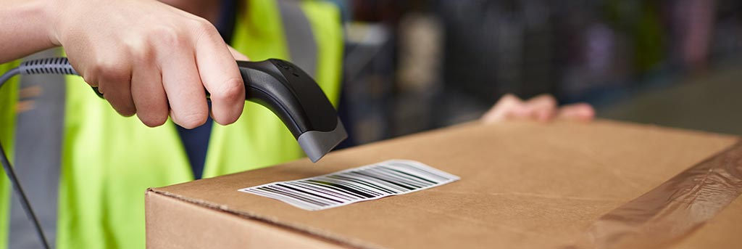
### What's the depth of the barcode label at (354, 185) in this frame? Give it in m. Reply in plain English.
Somewhere near 0.61 meters.

### What distance separates the black barcode scanner at (295, 103) from the barcode label at (354, 185)? Give it in m. Reply in plain English.
Roughly 0.06 meters.

### So how far is the surface at (196, 61) from the surface at (243, 212)? Give it in m. Reply in plain English.
Close to 0.09 meters.

### Find the depth of the black barcode scanner at (295, 103). Give it in m. Reply in plain English.
Its depth is about 0.60 meters.

### Check whether the distance from the camera to the surface at (158, 102) exceeds 0.24 meters. Reply YES or NO.
YES

